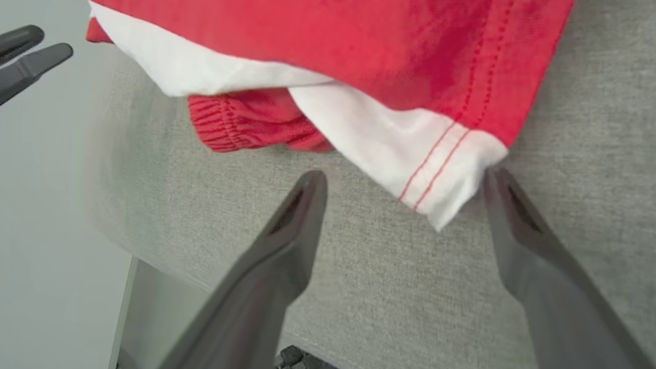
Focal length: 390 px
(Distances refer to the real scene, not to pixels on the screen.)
how far is it the point at (543, 129) to the point at (496, 88) 0.018 metres
Give me the depth of the point at (426, 97). 0.104 metres
Which is further into the scene, the point at (496, 88) or the point at (270, 190)? The point at (270, 190)
What depth does the camera see the point at (518, 349) at? 0.106 metres
How far apart are the point at (451, 34) and the point at (426, 97) in real space, point to point? 0.018 metres
depth from camera for the point at (451, 34) 0.095 metres
